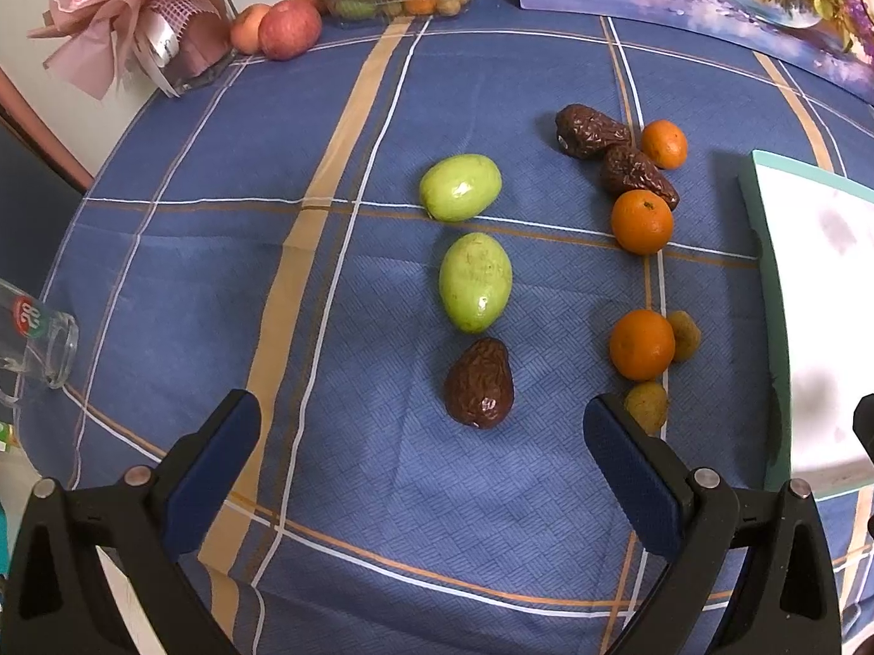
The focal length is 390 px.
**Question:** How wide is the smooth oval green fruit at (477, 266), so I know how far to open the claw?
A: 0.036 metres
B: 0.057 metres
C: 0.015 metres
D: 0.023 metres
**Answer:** A

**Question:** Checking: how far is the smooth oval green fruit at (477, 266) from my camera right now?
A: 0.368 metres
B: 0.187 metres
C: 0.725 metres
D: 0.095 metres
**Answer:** B

